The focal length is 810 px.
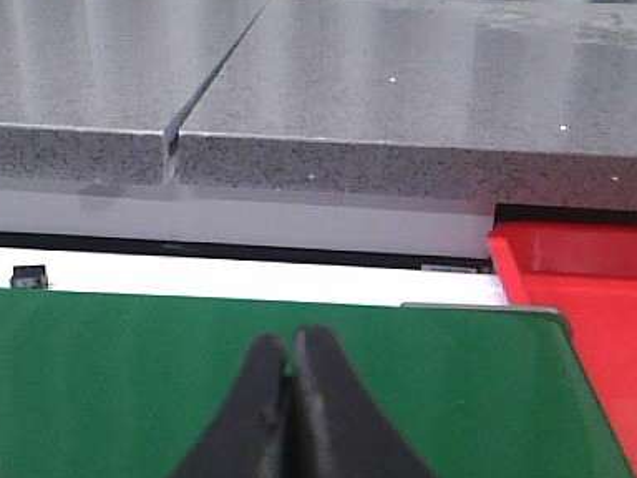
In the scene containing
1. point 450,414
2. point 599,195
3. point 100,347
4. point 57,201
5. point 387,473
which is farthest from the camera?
point 57,201

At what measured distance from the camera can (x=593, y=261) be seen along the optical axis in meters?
0.564

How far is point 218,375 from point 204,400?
17mm

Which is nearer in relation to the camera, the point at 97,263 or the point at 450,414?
the point at 450,414

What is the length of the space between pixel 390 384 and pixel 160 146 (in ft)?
0.859

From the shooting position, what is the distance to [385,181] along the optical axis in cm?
53.9

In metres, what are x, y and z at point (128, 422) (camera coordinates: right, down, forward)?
(-0.071, 0.068, 0.311)

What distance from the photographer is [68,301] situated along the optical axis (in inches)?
15.11

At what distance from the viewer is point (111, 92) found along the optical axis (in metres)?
0.610

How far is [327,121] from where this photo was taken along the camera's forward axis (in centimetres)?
56.5

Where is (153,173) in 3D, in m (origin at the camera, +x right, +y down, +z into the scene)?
(-0.111, -0.044, 0.541)

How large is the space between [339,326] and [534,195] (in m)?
0.219

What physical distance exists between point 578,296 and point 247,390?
19.10 inches

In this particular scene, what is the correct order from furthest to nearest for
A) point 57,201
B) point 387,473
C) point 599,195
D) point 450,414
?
point 57,201 > point 599,195 > point 450,414 > point 387,473

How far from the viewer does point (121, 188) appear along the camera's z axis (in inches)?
22.19

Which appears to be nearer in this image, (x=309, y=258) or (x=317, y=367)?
(x=317, y=367)

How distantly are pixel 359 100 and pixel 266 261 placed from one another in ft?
0.465

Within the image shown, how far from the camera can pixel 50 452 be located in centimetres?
29.4

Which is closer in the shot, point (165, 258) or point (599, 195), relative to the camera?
point (599, 195)

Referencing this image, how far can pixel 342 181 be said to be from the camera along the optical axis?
0.540 meters

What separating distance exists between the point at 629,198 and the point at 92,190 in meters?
0.359

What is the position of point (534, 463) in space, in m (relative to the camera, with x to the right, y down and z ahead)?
(0.076, 0.079, 0.302)

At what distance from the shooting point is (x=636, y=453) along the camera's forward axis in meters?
0.412
